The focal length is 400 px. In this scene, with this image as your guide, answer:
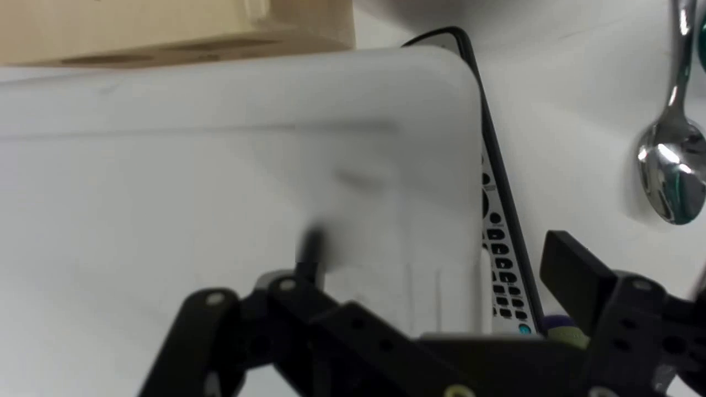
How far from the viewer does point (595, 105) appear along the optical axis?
0.797 ft

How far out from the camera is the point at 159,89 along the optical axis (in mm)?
147

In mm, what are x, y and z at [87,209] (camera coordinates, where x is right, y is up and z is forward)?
(-115, -4, 174)

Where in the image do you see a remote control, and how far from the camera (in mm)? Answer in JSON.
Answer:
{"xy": [498, 237], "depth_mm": 258}

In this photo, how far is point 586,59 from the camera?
0.237 meters

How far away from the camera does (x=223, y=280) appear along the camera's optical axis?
0.169 meters

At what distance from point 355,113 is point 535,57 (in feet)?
0.536

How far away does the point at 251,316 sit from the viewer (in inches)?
4.35

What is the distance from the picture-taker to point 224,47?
161mm

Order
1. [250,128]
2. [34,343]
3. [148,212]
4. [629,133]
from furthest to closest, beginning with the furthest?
[629,133], [34,343], [148,212], [250,128]

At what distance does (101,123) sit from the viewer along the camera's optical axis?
15.8 centimetres

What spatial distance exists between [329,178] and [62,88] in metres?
0.112

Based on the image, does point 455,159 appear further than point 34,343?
No

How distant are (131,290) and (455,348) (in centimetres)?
15.4

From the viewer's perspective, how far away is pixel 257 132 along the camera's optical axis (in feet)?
0.469

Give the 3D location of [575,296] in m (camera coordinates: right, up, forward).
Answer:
(0.074, -0.033, 0.136)

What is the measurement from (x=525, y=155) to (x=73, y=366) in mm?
284

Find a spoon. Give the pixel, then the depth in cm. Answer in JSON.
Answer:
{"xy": [670, 165], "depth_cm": 23.1}

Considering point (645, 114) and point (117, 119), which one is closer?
point (117, 119)
